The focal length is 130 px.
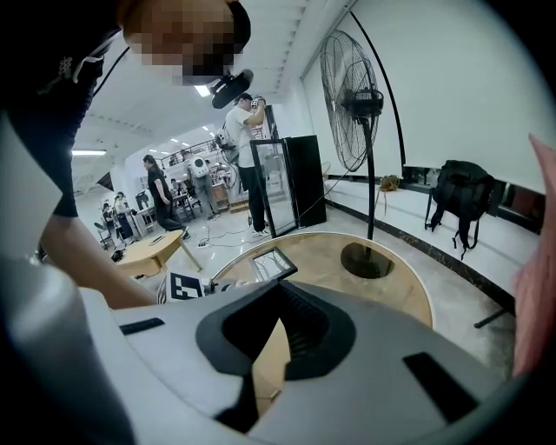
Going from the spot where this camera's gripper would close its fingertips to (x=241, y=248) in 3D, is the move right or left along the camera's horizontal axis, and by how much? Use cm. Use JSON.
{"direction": "left", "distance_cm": 43.9}

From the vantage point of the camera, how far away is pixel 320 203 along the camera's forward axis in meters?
1.53

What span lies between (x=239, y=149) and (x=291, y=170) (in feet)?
1.94

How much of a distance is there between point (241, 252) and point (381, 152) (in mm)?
1835

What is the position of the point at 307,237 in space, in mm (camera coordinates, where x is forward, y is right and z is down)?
(526, 111, 84)

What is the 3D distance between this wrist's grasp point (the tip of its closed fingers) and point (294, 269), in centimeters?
26.5

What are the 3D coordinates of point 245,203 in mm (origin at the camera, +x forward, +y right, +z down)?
(3257, -898, -340)

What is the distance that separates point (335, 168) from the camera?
79.70 inches

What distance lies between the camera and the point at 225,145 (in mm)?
1253

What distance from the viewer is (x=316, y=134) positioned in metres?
2.24

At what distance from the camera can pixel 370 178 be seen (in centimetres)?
67.6

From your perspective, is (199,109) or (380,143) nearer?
(380,143)

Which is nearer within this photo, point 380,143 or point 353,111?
point 353,111

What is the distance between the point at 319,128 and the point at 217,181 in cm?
267.8

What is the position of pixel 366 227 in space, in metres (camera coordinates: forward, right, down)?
(1.287, 0.930, 0.110)

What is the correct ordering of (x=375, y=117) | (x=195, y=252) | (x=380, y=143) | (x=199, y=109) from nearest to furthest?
(x=375, y=117) → (x=380, y=143) → (x=195, y=252) → (x=199, y=109)

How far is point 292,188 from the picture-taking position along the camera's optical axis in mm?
1429

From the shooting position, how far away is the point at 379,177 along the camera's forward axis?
1.26 metres

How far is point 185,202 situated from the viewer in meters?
3.24

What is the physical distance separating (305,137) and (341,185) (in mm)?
920

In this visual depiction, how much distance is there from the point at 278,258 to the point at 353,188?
5.165ft

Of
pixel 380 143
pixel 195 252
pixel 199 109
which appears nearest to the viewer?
pixel 380 143

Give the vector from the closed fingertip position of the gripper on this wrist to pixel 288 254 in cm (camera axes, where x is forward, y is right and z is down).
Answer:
(40.1, 3.9, 9.3)

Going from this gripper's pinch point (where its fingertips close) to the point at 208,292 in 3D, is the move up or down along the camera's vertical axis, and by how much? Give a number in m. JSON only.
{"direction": "down", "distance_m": 0.076}

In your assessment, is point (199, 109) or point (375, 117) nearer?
point (375, 117)

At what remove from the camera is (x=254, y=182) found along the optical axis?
135.2 cm

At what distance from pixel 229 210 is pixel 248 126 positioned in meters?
2.32
